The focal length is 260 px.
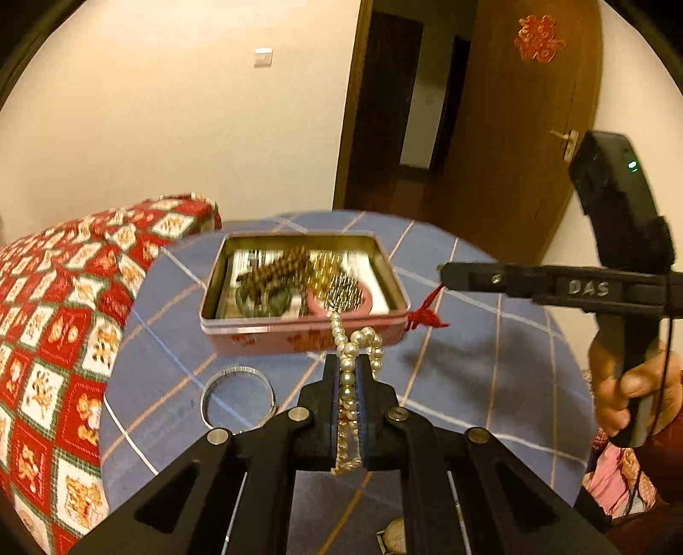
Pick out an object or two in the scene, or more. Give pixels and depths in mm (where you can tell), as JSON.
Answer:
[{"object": "pink tin", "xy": [299, 337], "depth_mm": 232}, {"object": "brown door", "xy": [512, 127], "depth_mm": 941}, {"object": "silver bangle", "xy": [236, 397]}, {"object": "pearl necklace", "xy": [354, 341]}, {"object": "wristwatch", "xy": [392, 540]}]

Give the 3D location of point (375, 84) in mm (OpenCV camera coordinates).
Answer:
(341, -2278, 2172)

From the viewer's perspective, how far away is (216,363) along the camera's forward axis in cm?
22.4

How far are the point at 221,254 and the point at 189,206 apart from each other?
323 mm

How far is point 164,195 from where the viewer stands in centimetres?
118.6

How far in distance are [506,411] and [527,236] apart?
1.159m

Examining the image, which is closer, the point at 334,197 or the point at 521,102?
the point at 521,102

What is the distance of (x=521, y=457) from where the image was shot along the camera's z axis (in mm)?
167

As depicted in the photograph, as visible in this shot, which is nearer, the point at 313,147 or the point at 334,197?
the point at 313,147

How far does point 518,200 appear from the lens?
103.6cm

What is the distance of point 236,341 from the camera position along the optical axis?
0.724 feet

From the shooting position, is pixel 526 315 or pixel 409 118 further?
pixel 409 118

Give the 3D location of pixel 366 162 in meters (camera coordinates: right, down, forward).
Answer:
(0.269, -1.559, 2.817)

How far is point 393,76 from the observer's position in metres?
2.121

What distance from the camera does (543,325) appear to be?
0.298 m

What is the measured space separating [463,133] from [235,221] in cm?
154.4

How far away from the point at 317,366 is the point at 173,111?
4.851ft

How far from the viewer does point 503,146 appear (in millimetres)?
1043
